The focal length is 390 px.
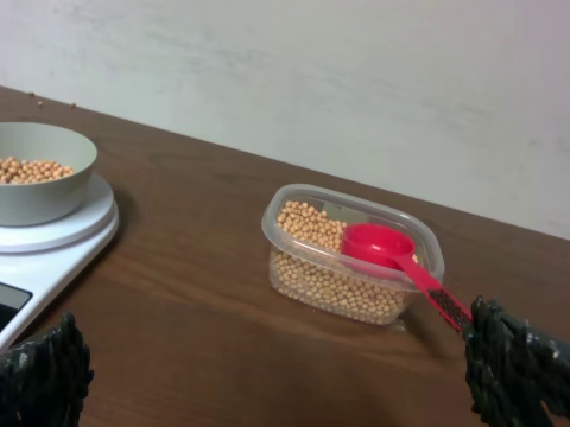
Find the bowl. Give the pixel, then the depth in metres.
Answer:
[12,174], 0.323 metres

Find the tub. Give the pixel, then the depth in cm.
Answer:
(333, 286), 32.8 cm

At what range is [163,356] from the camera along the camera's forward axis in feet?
0.898

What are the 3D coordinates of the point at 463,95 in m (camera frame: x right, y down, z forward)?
(0.247, -0.164, 0.542)

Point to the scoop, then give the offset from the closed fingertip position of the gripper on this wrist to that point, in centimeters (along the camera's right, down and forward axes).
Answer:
[390, 252], offset (9.6, -0.1, 24.9)

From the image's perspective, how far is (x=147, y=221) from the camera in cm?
40.3

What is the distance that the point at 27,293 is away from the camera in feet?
0.865

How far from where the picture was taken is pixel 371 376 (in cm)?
30.2

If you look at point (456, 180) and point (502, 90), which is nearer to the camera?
point (502, 90)

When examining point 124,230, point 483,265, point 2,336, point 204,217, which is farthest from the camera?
point 483,265

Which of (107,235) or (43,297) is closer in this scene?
(43,297)

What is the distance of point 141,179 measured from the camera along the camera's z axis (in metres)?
0.474

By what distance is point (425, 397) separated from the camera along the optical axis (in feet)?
0.975

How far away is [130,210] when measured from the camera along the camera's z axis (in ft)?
1.353

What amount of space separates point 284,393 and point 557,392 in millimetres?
233

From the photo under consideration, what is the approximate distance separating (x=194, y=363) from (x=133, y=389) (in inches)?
1.74

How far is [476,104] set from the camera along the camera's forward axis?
0.546m

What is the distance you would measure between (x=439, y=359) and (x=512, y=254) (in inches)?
10.78

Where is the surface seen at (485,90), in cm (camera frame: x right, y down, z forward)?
(27.3, -16.8, 53.6)

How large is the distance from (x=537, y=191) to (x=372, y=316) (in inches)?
16.23
